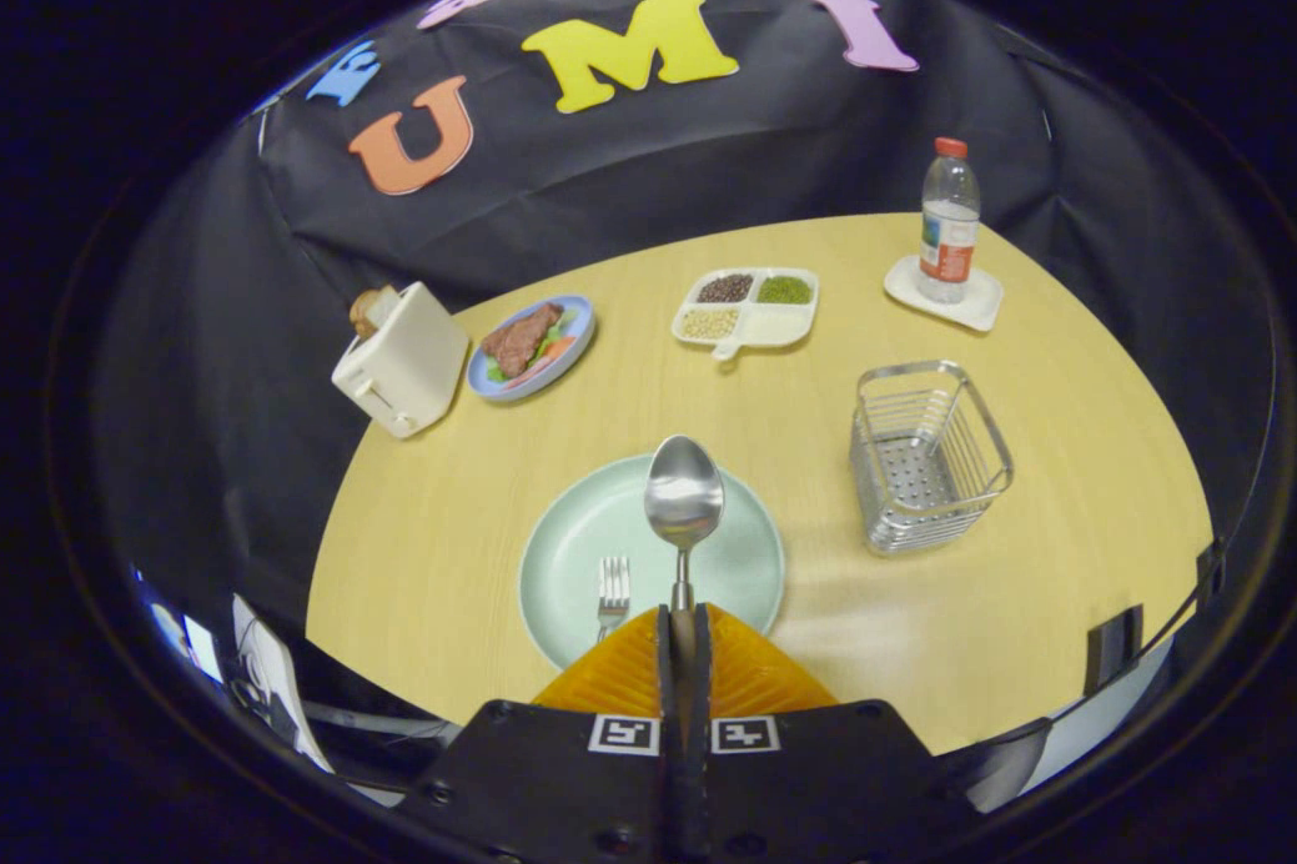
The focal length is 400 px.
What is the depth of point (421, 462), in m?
0.438
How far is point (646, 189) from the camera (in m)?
0.628
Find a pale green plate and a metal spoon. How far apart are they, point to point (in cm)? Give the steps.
Pale green plate: pixel (591, 528), depth ≈ 30.1 cm
Metal spoon: pixel (684, 497), depth ≈ 16.1 cm
Gap in the image plane ≈ 9.7 cm
Depth gap = 30.1 - 16.1 = 14.0 cm
Distance = √(gap in the image plane² + depth gap²) = √(9.7² + 14.0²) = 17.0 cm
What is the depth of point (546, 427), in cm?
40.8
